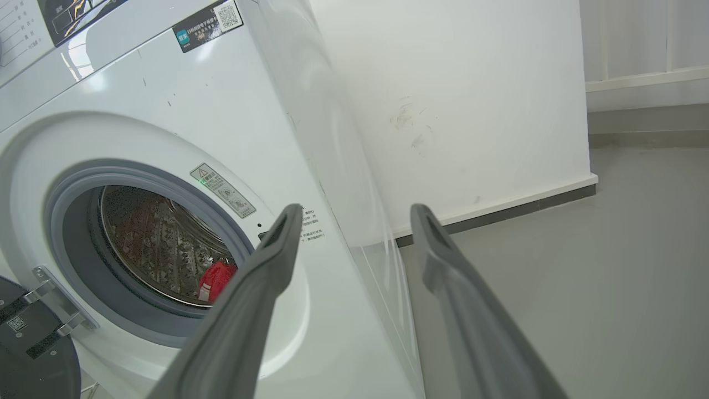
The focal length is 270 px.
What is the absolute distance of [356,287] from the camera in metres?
0.357

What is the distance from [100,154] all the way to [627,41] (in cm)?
172.6

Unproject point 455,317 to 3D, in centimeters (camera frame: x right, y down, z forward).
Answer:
(2.7, 3.3, 7.3)

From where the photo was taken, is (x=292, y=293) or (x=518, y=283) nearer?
(x=292, y=293)

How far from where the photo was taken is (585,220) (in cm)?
80.8

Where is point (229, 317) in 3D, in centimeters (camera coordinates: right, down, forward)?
(-3.1, 3.0, 6.7)

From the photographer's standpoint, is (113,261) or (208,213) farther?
(113,261)

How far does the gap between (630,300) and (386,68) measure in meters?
0.817

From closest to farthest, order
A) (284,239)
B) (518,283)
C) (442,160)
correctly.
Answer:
(284,239) < (518,283) < (442,160)

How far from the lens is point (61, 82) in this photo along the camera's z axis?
27.6cm

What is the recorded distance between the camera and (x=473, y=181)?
0.913 m

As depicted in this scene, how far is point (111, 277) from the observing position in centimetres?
47.7

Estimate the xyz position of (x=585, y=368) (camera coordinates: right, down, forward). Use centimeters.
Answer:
(43.4, 32.5, 48.9)

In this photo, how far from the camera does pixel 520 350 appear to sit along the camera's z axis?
0.059 metres

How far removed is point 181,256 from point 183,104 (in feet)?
1.924

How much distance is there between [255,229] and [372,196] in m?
0.376

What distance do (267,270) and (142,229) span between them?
0.745 metres

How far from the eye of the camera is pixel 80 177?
33.7 centimetres

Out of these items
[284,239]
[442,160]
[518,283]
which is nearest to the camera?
[284,239]

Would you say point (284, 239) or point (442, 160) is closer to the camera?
point (284, 239)

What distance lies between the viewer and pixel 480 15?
0.724 metres

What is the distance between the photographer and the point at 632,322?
0.522 metres

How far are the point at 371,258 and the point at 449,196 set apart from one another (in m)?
0.597
